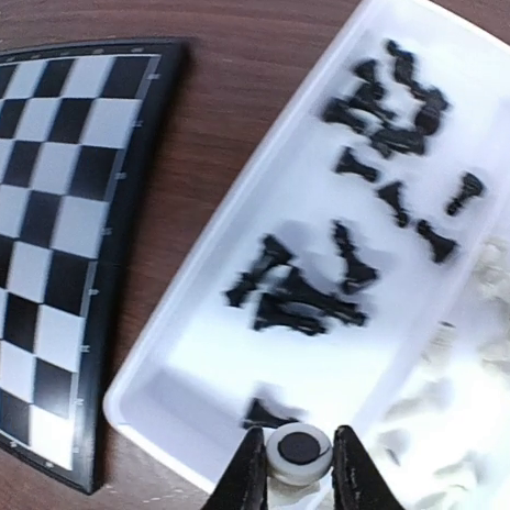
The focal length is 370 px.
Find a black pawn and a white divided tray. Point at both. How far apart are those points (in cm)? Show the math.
Black pawn: at (390, 193), depth ≈ 18.2 cm
White divided tray: at (190, 377), depth ≈ 18.2 cm
Offset across the image ≈ 14.0 cm
Depth offset = 18.2 - 18.2 = 0.0 cm
Straight-line distance = √(offset across the image² + depth offset²) = √(14.0² + 0.0²) = 14.0 cm
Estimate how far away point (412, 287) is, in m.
0.183
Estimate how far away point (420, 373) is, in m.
0.175
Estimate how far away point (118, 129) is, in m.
0.192
